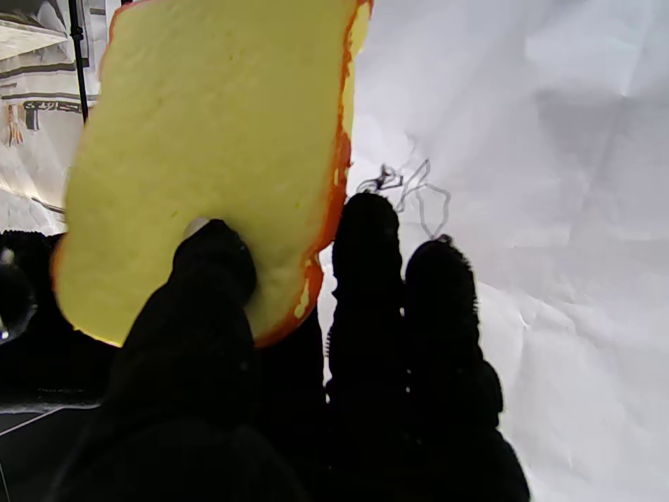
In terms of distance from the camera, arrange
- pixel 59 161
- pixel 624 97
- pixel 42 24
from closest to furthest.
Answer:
pixel 624 97 → pixel 42 24 → pixel 59 161

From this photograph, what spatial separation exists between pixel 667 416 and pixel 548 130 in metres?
0.440

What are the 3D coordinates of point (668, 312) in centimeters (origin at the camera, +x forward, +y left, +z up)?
(55.0, -43.3, -8.1)

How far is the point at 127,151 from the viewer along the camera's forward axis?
12.3 cm

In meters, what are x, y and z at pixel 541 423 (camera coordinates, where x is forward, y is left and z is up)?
(0.613, -0.312, -0.264)

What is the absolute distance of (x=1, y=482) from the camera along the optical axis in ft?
7.977

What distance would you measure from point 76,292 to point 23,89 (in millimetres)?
2020

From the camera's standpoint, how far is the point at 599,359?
0.584 m

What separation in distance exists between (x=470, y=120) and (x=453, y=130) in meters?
0.031

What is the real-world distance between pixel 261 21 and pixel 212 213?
0.062 m

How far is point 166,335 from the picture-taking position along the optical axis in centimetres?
6.6

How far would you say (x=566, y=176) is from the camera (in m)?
0.647

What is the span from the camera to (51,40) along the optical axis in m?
1.265

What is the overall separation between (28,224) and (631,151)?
7.142ft

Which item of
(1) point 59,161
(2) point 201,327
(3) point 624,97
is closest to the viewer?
(2) point 201,327

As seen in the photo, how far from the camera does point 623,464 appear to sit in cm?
56.0

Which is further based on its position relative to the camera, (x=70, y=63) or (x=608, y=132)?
(x=70, y=63)

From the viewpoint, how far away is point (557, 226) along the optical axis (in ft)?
2.109

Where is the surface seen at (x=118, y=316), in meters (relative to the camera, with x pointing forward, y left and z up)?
(0.110, 0.067, -0.021)

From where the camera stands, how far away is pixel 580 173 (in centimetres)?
63.7

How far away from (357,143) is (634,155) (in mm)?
425

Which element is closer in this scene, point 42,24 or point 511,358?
point 511,358

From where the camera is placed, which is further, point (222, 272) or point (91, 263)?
point (91, 263)
